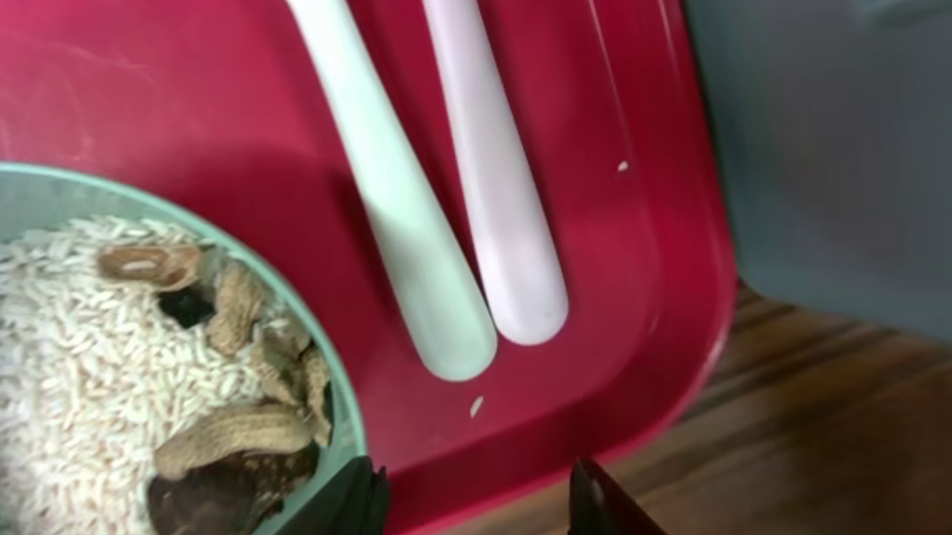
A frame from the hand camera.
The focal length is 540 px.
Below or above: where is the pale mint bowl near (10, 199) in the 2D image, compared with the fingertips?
The pale mint bowl near (10, 199) appears above the fingertips in the 2D image.

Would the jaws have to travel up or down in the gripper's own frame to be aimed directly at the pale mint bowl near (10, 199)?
It's up.

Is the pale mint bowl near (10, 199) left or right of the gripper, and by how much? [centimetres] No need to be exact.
Roughly 10 cm to the left.

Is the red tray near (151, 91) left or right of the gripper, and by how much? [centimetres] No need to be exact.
Roughly 8 cm to the left.

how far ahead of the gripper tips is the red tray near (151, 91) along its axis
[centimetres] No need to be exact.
7 cm more.

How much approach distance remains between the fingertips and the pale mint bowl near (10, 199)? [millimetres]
Roughly 37 mm.

